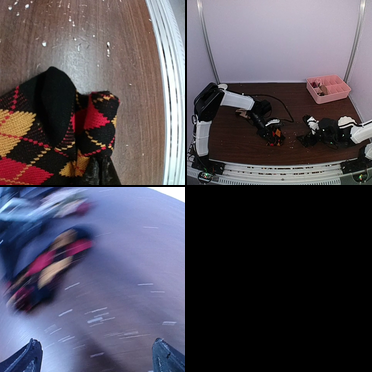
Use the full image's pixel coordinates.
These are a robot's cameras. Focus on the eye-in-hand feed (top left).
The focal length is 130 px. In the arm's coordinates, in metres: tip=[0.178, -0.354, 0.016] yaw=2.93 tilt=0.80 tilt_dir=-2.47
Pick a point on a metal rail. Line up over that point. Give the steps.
Metal rail: at (175, 93)
Going straight down, the gripper lands at: (90, 157)
Error right in the image ≈ 0.166 m
Error up in the image ≈ 0.070 m
Image right, in the arm's axes = (cos(yaw), sin(yaw)) = (cos(2.93), sin(2.93)) = (-0.978, 0.210)
Image up, in the arm's axes = (-sin(yaw), cos(yaw)) = (-0.210, -0.978)
Move = error right × image right + error up × image up = 0.166 × (-0.978, 0.210) + 0.070 × (-0.210, -0.978) = (-0.177, -0.034) m
Goal = tip + move = (0.178, -0.354) + (-0.177, -0.034) = (0.001, -0.388) m
Distance to move = √((-0.177)² + (-0.034)²) = 0.180 m
Lined up before moving (within 0.02 m)? 0.180 ≥ 0.02, so no
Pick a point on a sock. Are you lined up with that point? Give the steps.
Sock: at (28, 133)
Going straight down, the gripper lands at: (90, 157)
Error right in the image ≈ -0.050 m
Error up in the image ≈ 0.025 m
Image right, in the arm's axes = (cos(yaw), sin(yaw)) = (cos(2.93), sin(2.93)) = (-0.978, 0.210)
Image up, in the arm's axes = (-sin(yaw), cos(yaw)) = (-0.210, -0.978)
Move = error right × image right + error up × image up = -0.050 × (-0.978, 0.210) + 0.025 × (-0.210, -0.978) = (0.044, -0.035) m
Goal = tip + move = (0.178, -0.354) + (0.044, -0.035) = (0.222, -0.389) m
Distance to move = √(0.044² + (-0.035)²) = 0.056 m
Lined up (within 0.02 m)? 0.056 ≥ 0.02, so no
